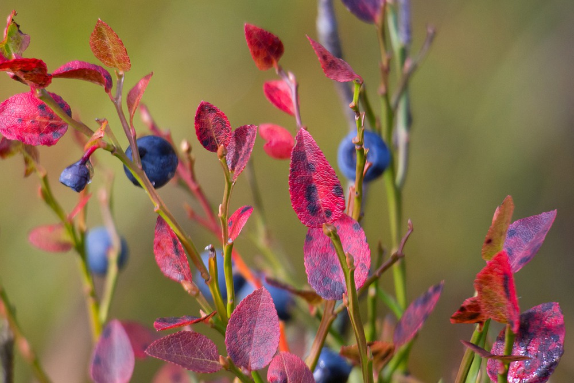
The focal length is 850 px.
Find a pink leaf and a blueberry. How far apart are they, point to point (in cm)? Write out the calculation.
Pink leaf: at (314, 184), depth: about 10.4 cm
Blueberry: at (372, 157), depth: about 13.4 cm
Offset across the image: about 1.1 cm
Depth offset = 13.4 - 10.4 = 3.0 cm
Distance = sqrt(offset across the image^2 + depth offset^2) = sqrt(1.1^2 + 3.0^2) = 3.2 cm
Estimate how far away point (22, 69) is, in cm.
9.9
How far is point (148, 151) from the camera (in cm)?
11.8
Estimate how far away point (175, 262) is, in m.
0.108
